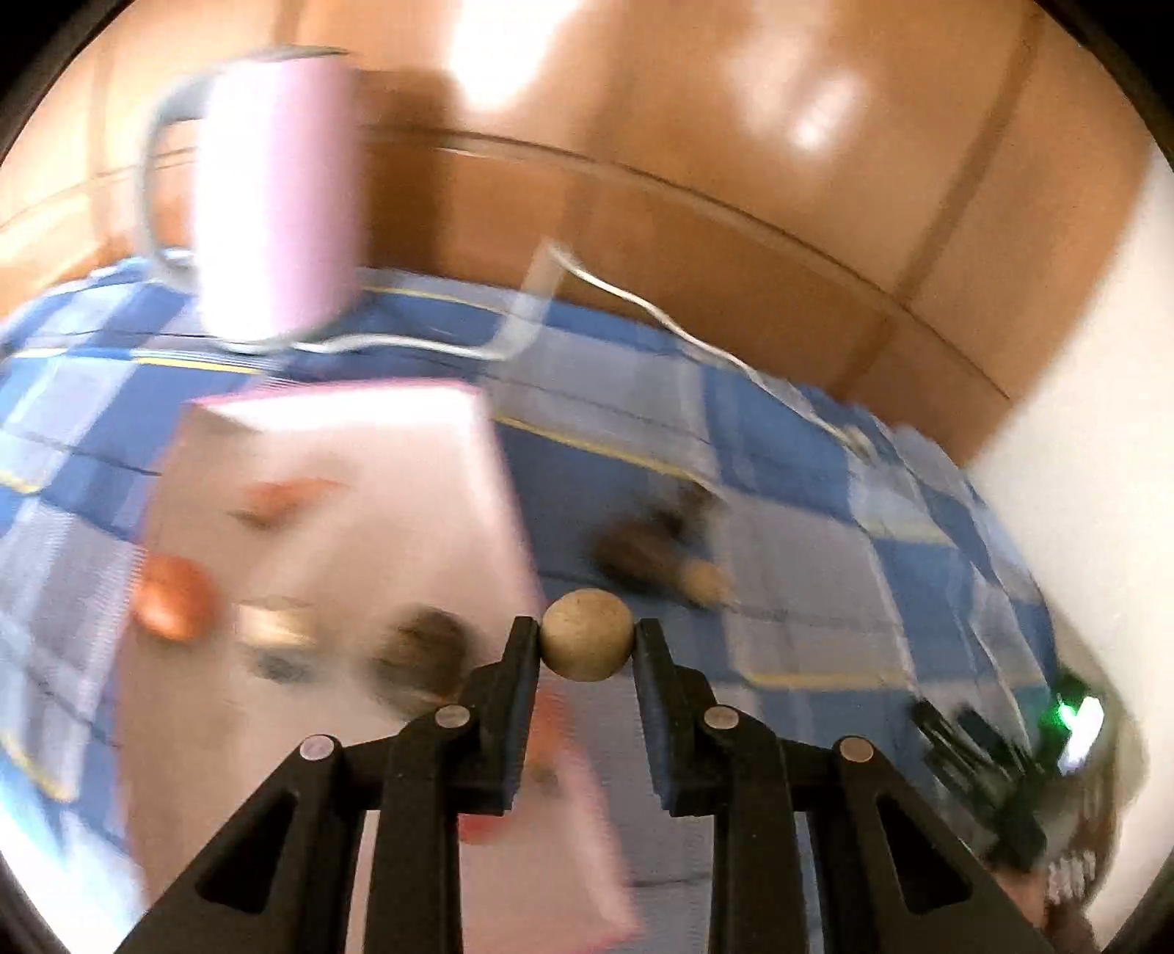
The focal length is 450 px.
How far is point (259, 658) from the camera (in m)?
0.133
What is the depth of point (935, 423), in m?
0.533
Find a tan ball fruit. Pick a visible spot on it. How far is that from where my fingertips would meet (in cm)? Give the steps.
Where the fingertips would meet: pixel (582, 628), depth: about 13.1 cm
Tan ball fruit: pixel (588, 635), depth: about 10.7 cm
Forward = object depth - fingertip depth = 10.7 - 13.1 = -2.4 cm
Right of the fingertips: about 0.1 cm
Down from the fingertips: about -0.4 cm
Straight-line distance = sqrt(forward^2 + right^2 + down^2) = sqrt((-2.4)^2 + 0.1^2 + (-0.4)^2) = 2.4 cm
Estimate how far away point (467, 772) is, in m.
0.064
